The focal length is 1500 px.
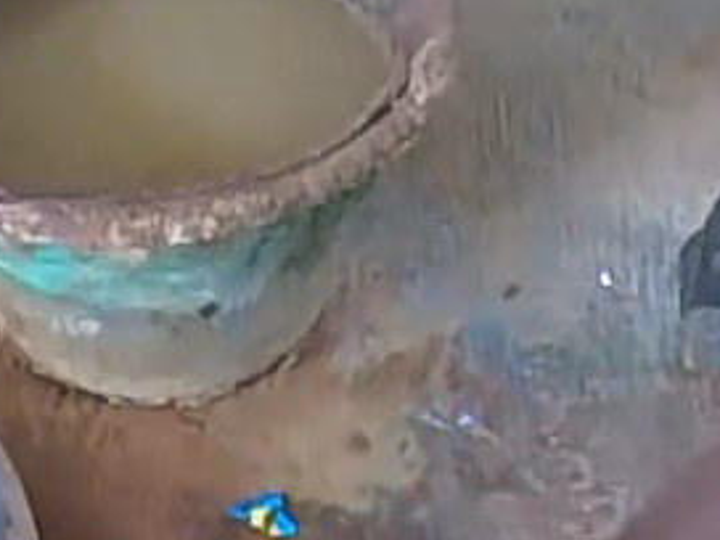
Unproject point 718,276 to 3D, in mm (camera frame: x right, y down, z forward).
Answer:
(164, 3, 716)

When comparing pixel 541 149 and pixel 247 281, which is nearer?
pixel 247 281

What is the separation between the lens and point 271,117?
0.724m

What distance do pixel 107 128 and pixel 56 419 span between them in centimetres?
15.0

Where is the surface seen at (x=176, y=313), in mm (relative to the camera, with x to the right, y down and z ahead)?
(-76, 18, 611)

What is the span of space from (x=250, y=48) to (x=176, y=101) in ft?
0.145

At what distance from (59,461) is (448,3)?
255mm

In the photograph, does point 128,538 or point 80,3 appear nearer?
point 128,538

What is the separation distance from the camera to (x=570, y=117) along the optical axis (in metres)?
0.822

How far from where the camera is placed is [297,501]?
2.101ft

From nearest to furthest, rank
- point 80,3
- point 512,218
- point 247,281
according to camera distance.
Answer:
point 247,281 < point 80,3 < point 512,218

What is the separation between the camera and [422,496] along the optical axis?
65.1 cm

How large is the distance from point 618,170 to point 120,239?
13.97 inches

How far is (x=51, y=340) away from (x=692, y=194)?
341 millimetres

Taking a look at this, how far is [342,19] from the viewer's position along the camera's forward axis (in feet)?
2.274

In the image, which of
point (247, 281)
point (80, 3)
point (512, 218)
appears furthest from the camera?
point (512, 218)

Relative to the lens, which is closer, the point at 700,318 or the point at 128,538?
the point at 128,538

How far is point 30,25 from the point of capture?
0.675 meters

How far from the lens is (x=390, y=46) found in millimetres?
675

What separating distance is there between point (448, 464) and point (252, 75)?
0.201 meters

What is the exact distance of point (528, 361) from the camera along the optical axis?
711 millimetres

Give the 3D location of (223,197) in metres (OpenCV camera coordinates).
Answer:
(-0.049, -0.026, 0.532)

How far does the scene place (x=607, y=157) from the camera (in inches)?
31.96
